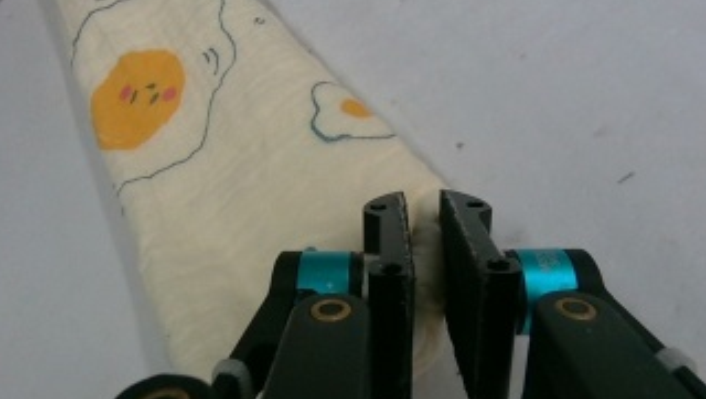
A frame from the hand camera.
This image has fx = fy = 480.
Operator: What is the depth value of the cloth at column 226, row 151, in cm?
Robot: Somewhere near 14.8 cm.
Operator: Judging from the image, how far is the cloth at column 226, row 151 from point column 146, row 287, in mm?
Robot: About 46 mm.
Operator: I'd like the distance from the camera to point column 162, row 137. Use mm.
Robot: It's about 165 mm away.
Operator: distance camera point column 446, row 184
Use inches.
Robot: I'd say 5.1 in.
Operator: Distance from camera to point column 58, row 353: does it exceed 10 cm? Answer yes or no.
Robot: yes
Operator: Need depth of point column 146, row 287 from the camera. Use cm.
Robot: I'd estimate 13.9 cm.
